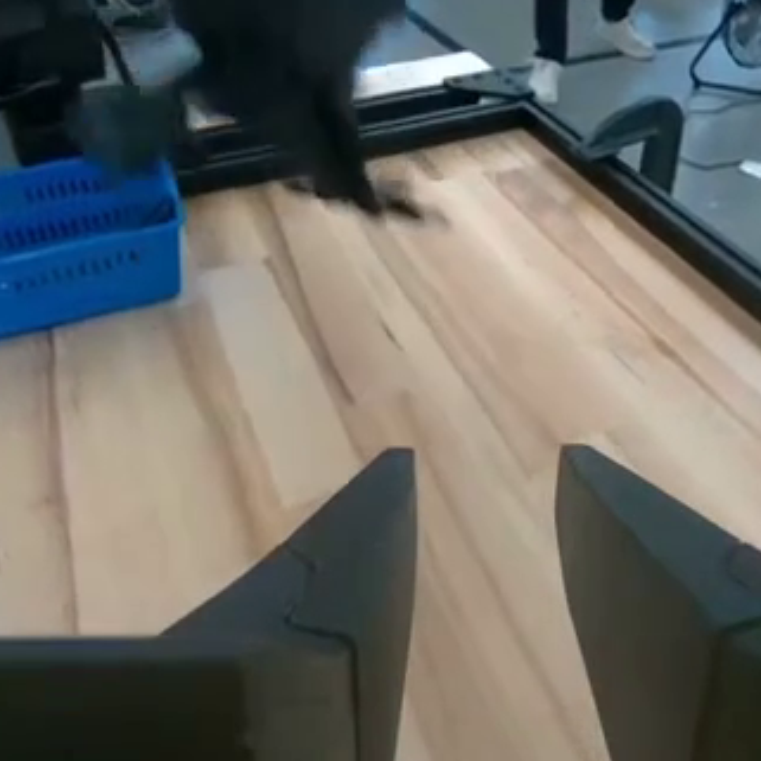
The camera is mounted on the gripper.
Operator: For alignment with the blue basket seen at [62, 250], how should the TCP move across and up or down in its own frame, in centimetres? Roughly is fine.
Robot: left by 21 centimetres, then down by 4 centimetres
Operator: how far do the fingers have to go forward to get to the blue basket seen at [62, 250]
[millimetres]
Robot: 317 millimetres
